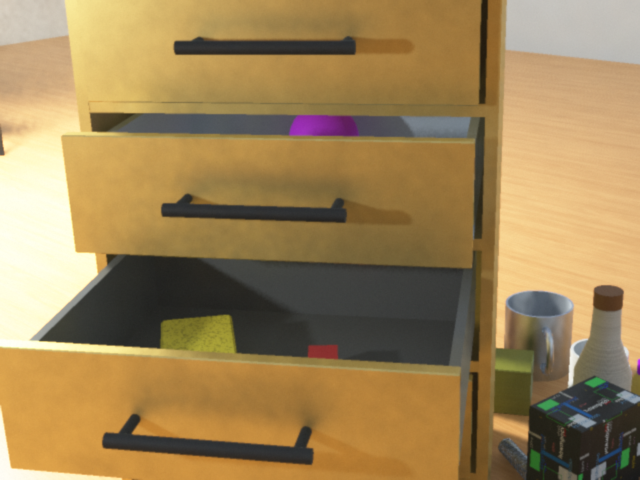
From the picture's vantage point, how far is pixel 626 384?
3.403 feet

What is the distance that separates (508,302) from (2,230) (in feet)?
3.568

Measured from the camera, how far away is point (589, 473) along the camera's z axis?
0.928m

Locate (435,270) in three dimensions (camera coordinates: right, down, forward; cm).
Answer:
(10.8, 2.8, 92.8)

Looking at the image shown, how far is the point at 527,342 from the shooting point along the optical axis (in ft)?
4.297

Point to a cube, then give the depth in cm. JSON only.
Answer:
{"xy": [513, 381], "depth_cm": 122.9}

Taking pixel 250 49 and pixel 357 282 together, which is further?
pixel 357 282

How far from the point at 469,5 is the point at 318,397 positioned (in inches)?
12.57

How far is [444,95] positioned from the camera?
782 mm

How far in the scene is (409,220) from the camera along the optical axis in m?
0.761

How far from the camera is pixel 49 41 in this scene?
169.00 inches

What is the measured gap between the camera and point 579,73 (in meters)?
3.261

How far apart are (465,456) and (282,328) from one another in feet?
0.673

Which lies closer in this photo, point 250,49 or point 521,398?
point 250,49

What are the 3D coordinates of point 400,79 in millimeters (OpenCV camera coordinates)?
(64, -127, 785)

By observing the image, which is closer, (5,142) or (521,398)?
(521,398)

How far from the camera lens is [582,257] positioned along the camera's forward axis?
173.6 cm

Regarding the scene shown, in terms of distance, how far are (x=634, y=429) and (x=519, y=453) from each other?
0.191 m
